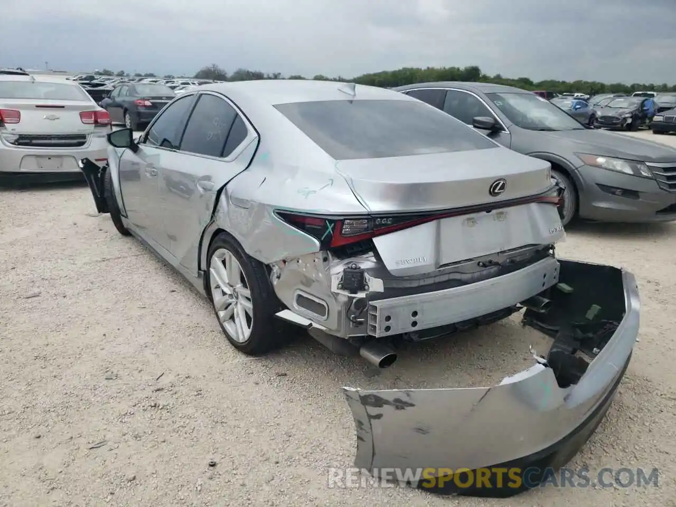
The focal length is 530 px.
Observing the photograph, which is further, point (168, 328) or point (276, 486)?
point (168, 328)

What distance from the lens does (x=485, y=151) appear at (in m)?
3.13

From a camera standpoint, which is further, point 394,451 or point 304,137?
point 304,137

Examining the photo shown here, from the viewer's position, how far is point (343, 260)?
2420 mm

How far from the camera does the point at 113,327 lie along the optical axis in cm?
366

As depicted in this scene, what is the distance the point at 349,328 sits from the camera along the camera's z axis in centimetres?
243

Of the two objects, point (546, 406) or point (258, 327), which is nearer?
point (546, 406)

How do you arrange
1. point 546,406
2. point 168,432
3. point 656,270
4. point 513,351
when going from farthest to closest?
point 656,270 → point 513,351 → point 168,432 → point 546,406

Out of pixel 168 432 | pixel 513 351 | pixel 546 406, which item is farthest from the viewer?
pixel 513 351

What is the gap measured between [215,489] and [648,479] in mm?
1850

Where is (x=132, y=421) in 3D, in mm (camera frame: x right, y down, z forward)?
(-1034, 843, 2670)

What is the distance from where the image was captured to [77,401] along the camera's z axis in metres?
2.82

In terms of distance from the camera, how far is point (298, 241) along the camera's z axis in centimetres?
251

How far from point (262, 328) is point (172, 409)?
0.62 metres

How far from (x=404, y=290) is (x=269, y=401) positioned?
983 mm

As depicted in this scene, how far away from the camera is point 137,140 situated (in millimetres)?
4711

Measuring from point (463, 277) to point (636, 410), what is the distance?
117 centimetres

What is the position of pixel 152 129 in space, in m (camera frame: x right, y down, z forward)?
(-1.60, -1.07, 4.56)

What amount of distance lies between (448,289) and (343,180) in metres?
0.72

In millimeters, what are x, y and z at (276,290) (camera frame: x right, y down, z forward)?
(-323, 195, 2787)

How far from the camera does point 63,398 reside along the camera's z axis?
9.35 feet

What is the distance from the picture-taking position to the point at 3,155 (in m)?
7.29

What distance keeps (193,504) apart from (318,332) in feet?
3.07
